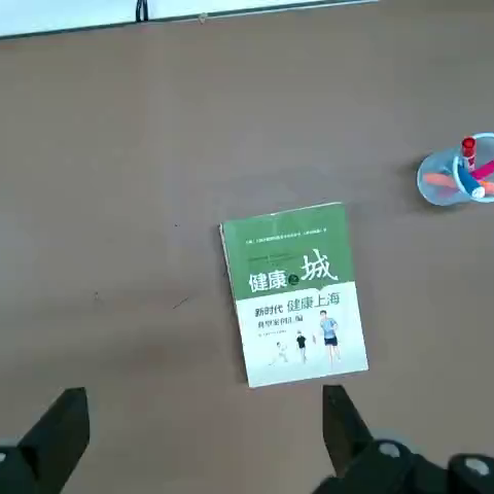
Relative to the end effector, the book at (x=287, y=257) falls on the right.
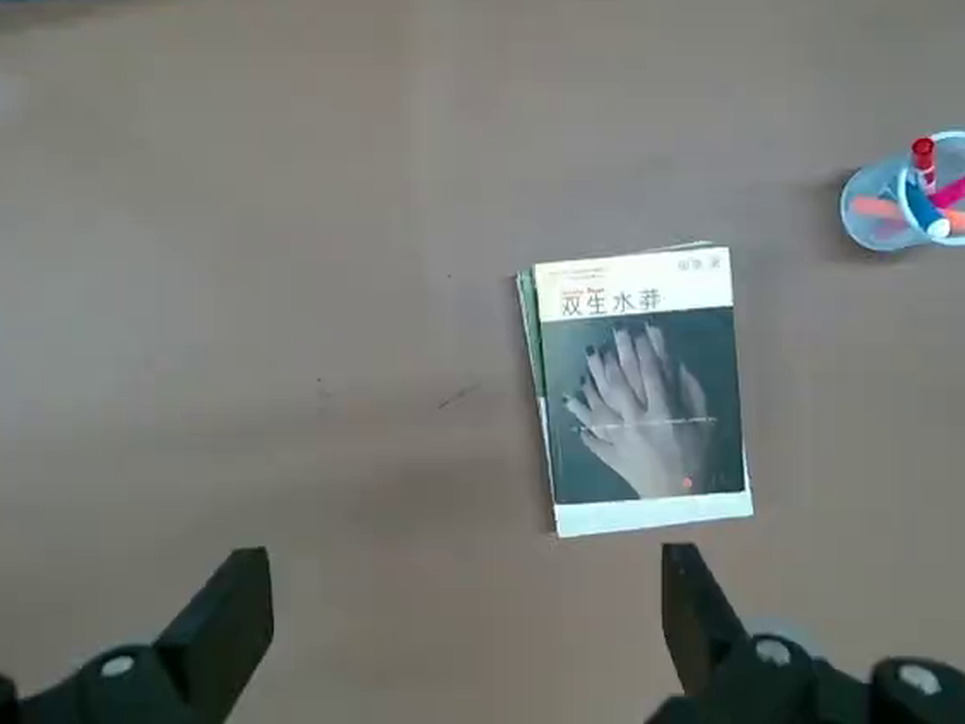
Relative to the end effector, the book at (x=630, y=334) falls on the right.
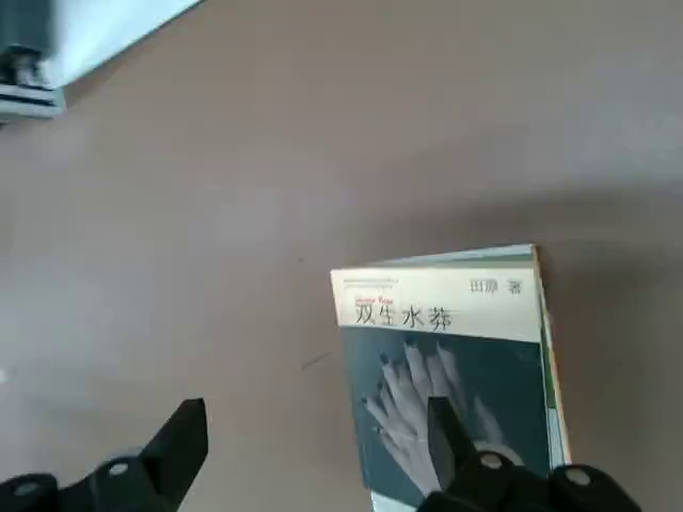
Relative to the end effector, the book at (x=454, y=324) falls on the right.
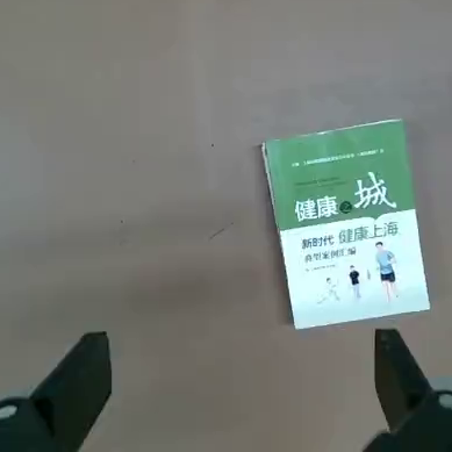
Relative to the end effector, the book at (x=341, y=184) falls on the right.
